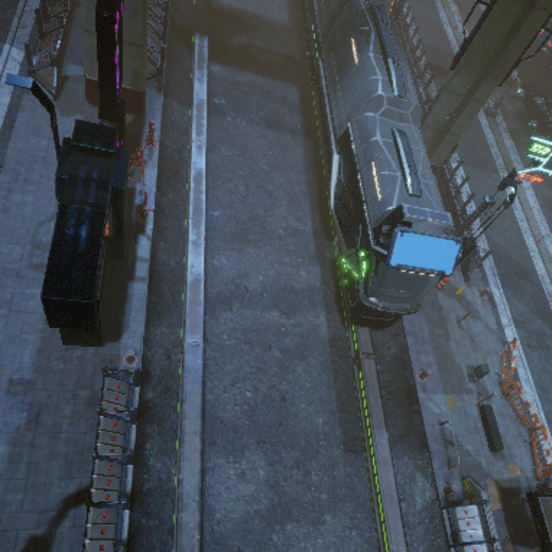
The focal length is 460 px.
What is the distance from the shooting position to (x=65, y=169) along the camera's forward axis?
46.0ft

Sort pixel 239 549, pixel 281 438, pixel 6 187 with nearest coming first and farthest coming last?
1. pixel 239 549
2. pixel 281 438
3. pixel 6 187

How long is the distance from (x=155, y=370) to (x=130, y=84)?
1156cm

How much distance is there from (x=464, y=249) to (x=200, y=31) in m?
18.1

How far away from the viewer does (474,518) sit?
45.3ft

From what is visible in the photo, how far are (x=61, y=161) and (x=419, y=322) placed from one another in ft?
45.6

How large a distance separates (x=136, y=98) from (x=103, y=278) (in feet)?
28.9

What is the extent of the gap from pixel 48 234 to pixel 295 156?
41.1 feet

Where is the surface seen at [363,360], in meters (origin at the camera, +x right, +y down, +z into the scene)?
(3.46, 3.36, 17.54)

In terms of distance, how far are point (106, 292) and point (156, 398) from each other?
388 cm

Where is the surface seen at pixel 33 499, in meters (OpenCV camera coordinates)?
(-6.22, 5.83, 11.86)

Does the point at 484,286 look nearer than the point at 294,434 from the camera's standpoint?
No

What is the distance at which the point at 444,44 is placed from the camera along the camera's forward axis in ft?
114

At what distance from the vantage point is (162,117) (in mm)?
21888

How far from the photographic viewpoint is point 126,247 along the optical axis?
17194 millimetres

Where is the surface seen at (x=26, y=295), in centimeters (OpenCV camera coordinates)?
(-762, 75, 1517)

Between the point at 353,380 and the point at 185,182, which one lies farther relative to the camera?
the point at 185,182

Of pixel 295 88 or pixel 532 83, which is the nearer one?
pixel 295 88

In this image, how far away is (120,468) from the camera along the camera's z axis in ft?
41.0

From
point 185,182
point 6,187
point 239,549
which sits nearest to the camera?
point 239,549

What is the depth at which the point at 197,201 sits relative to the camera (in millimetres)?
19895

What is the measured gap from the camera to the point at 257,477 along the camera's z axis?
14.6 m

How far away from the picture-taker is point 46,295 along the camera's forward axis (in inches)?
443
